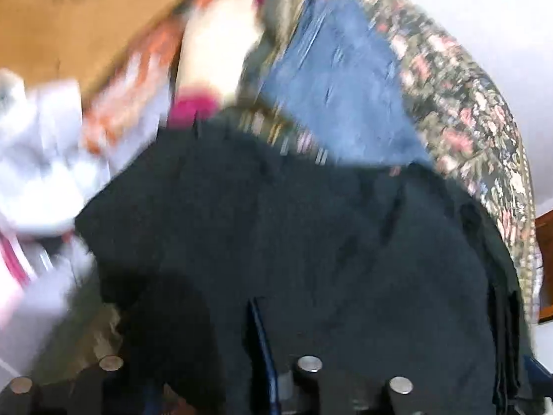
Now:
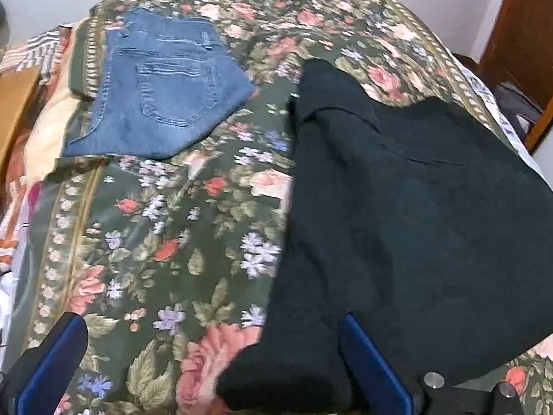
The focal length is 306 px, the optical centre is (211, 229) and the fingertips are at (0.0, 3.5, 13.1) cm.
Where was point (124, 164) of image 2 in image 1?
[303, 141]
